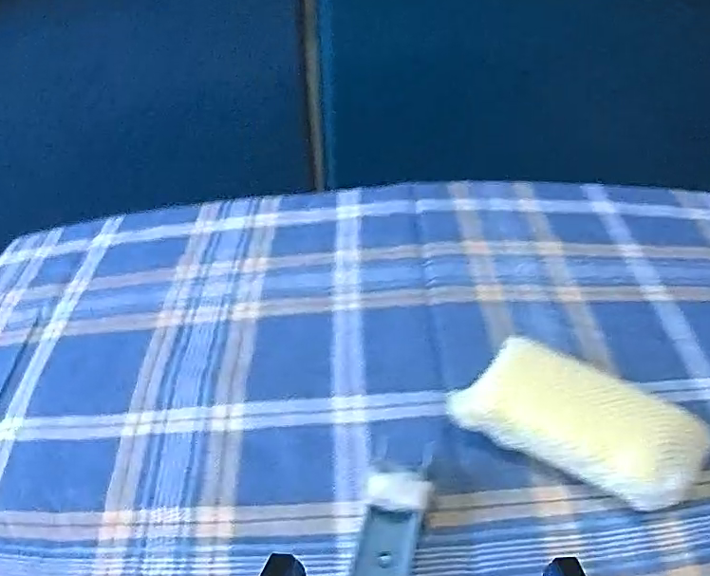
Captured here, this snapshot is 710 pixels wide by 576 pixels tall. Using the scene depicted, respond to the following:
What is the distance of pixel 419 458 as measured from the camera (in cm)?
19.9

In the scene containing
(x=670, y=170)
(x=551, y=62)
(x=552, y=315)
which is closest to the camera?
(x=552, y=315)

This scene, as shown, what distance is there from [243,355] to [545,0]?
415mm

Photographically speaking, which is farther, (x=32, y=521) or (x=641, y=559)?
(x=32, y=521)

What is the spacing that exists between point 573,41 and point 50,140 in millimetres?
471

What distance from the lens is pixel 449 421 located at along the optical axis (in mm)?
211

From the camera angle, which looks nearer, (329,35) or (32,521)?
(32,521)

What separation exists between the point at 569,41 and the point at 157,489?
49.6 centimetres

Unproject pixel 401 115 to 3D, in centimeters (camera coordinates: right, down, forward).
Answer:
(3.8, -15.7, 51.4)

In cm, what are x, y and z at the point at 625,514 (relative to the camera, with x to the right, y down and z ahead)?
(9.1, 7.4, 17.2)

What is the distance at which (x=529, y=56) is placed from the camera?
0.492 metres

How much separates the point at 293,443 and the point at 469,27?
406 millimetres

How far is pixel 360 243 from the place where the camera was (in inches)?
12.34

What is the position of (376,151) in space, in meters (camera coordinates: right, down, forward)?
(0.017, -0.126, 0.531)

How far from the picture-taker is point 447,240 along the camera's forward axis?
0.309 metres

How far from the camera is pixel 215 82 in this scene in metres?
0.471

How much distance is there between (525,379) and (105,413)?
0.169 metres

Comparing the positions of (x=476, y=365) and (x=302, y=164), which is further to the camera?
(x=302, y=164)

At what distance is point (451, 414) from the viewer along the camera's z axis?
0.214m

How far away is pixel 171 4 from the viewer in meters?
0.423

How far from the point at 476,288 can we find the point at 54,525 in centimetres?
21.0

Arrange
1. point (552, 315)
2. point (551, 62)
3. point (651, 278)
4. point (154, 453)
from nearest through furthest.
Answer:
point (154, 453) < point (552, 315) < point (651, 278) < point (551, 62)

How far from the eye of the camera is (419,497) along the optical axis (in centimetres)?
17.0
